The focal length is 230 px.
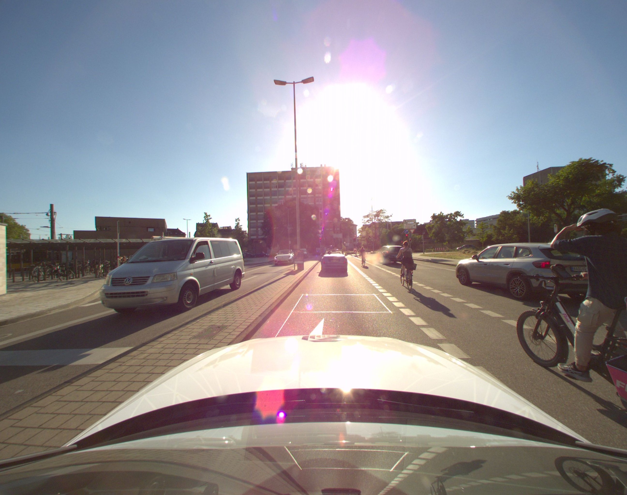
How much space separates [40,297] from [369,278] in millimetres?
12916

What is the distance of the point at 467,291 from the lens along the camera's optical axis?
26.0 ft

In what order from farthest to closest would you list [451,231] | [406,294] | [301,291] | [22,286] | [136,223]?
[451,231] > [136,223] > [22,286] > [301,291] > [406,294]

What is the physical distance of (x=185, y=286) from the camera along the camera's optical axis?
5.92 meters

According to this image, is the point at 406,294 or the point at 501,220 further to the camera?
the point at 501,220

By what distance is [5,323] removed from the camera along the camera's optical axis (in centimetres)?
554

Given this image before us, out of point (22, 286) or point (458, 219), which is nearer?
point (22, 286)

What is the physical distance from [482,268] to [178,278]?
952 centimetres

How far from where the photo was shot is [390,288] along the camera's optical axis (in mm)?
8460

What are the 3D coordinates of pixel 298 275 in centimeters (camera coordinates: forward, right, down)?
(1162, -97, 144)

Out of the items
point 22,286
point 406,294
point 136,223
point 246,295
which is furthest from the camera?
point 136,223

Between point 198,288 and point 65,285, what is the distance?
1167 centimetres

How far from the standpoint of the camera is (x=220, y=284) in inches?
298

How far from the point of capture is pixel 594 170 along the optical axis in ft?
87.2

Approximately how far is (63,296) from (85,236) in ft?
94.1

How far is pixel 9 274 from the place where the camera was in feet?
31.8

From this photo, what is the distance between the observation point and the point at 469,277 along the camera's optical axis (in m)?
9.01

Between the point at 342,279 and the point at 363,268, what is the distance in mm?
5865

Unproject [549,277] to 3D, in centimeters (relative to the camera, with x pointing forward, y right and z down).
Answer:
(265, 261, 35)

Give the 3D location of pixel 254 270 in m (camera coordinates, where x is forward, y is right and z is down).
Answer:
(17.05, -4.58, 1.76)

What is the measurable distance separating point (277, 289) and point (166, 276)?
3192 mm

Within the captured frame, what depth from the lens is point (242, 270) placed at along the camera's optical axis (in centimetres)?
968
